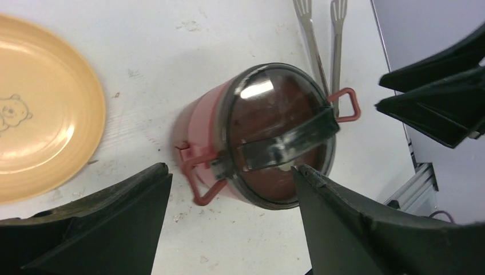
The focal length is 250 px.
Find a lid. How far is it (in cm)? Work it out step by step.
Position in the image: (282, 123)
Edges: (265, 200), (295, 67)
Span in the image = sqrt((295 - 265)^2 + (200 - 67)^2) = 136 px
Real span: about 13.3 cm
Depth = focal length * real span / span in the image = 250 * 13.3 / 136 = 24.4 cm
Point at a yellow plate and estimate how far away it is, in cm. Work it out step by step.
Position in the image: (52, 106)
Edges: (52, 34), (52, 188)
Span in the image = 188 - 34 = 154 px
Real span: about 17.6 cm
Depth = focal length * real span / span in the image = 250 * 17.6 / 154 = 28.6 cm
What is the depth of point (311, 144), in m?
0.210
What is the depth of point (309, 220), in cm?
12.2
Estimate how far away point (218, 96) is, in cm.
22.6
